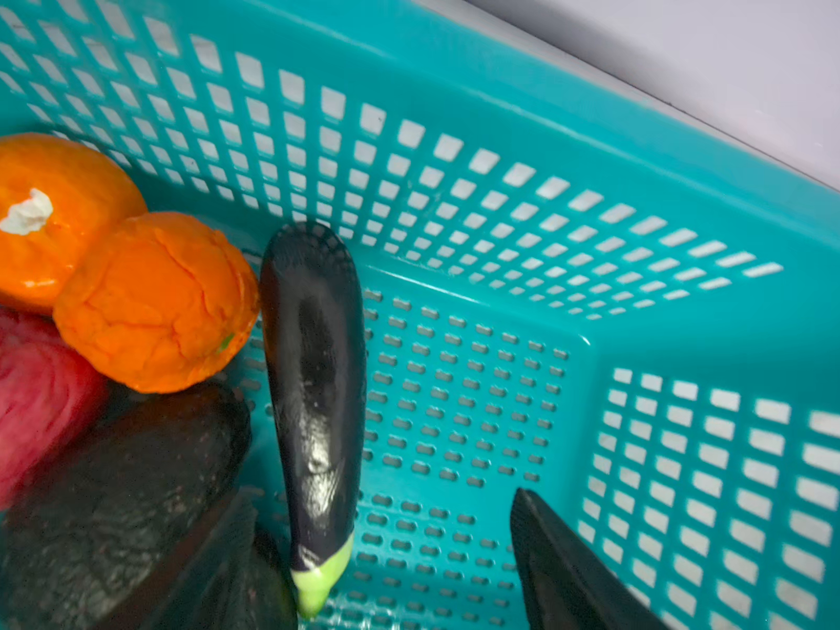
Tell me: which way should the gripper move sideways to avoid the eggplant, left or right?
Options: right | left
right
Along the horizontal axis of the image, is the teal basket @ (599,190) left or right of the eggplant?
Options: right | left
right
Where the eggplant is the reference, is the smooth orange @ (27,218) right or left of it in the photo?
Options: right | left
left
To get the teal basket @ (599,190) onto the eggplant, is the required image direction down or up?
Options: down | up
down
